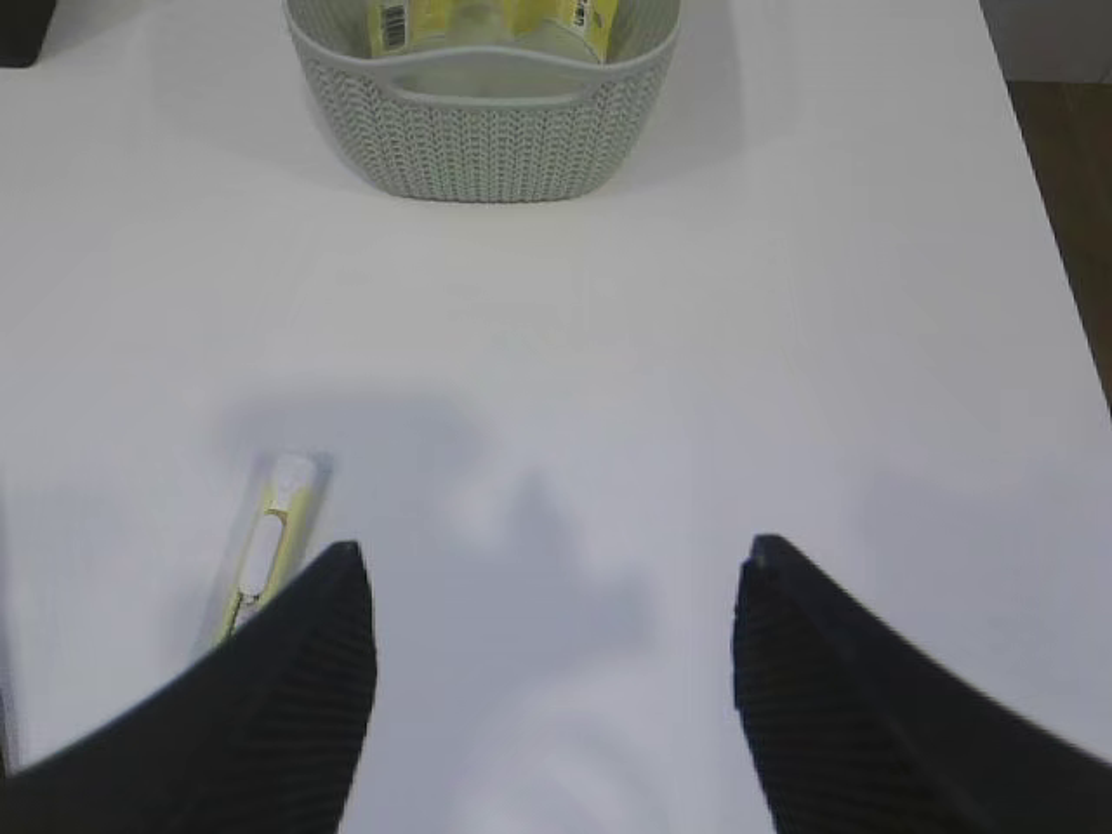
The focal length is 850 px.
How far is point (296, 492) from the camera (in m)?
0.310
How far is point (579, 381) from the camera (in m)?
0.348
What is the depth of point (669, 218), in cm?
38.8
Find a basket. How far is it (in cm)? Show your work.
Pixel: (461, 148)
Edge pixels: (317, 101), (654, 101)
Apparent size = 654 - 317 = 337 px
True size ≈ 13.1 cm
Distance from the camera = focal length · true size / apparent size = 850 · 13.1 / 337 = 33.0 cm
